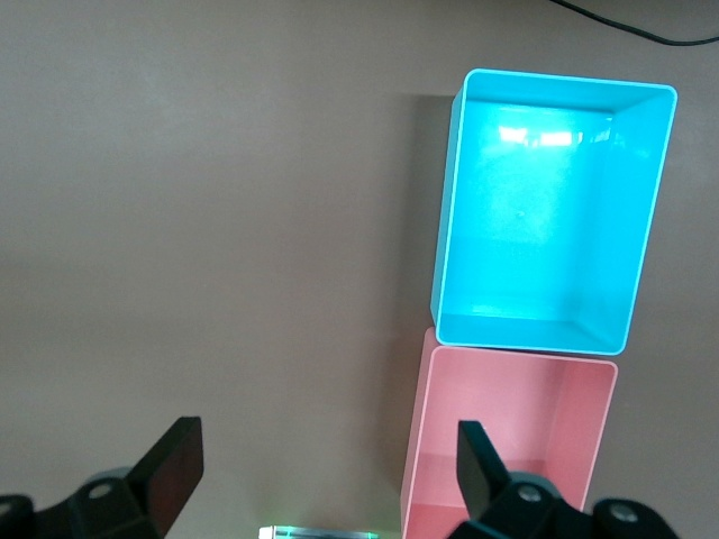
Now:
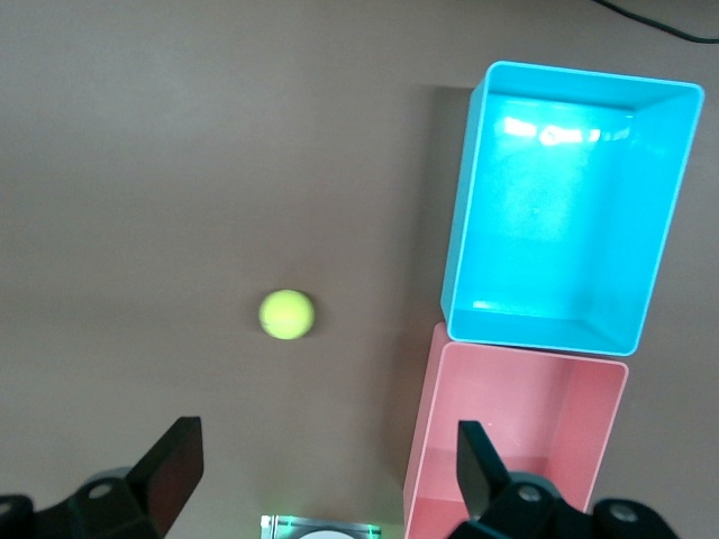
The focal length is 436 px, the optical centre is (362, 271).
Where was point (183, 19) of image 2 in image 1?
[169, 38]
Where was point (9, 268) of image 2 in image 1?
[3, 285]
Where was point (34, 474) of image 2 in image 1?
[31, 490]
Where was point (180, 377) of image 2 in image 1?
[174, 389]
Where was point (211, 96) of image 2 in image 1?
[198, 111]
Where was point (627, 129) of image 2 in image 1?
[607, 131]
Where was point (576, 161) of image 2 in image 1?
[559, 164]
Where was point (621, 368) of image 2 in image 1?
[611, 368]
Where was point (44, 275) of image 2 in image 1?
[38, 291]
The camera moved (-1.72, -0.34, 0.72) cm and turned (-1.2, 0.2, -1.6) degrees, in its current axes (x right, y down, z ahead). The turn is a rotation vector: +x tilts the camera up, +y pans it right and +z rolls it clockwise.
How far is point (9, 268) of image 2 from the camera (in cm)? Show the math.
In image 1: (3, 285)
Lens distortion: small
With the camera's turn undone = (3, 285) rotated by (1.2, -0.2, 1.6) degrees = (0, 266)
Disparity in x = 0 - 9 = -9 px, too small to triangulate
Depth by eye ≈ 60.5 cm
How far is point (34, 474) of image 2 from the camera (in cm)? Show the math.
In image 1: (31, 490)
Lens distortion: small
With the camera's turn undone = (31, 490) rotated by (1.2, -0.2, 1.6) degrees = (26, 470)
Disparity in x = 26 - 34 = -8 px, too small to triangulate
Depth by eye ≈ 68.1 cm
